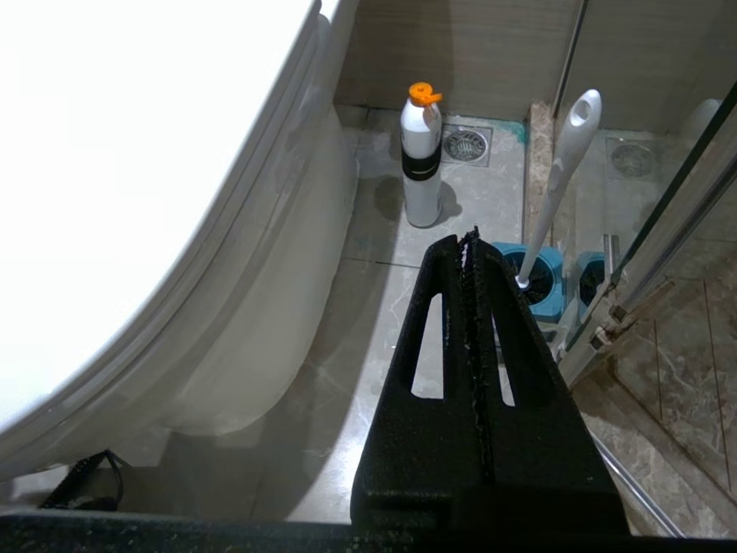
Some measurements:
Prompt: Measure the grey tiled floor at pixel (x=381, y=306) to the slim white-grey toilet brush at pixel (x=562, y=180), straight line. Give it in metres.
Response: 0.403 metres.

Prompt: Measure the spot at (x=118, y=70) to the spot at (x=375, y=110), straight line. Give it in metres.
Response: 0.665 metres.

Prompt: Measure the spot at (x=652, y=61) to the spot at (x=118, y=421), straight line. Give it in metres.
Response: 0.823 metres.

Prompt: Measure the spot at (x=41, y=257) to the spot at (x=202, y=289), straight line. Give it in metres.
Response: 0.098 metres.

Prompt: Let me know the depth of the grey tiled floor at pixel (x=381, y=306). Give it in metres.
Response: 0.770 metres.

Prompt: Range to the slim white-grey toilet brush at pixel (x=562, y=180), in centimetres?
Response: 41.9 centimetres.

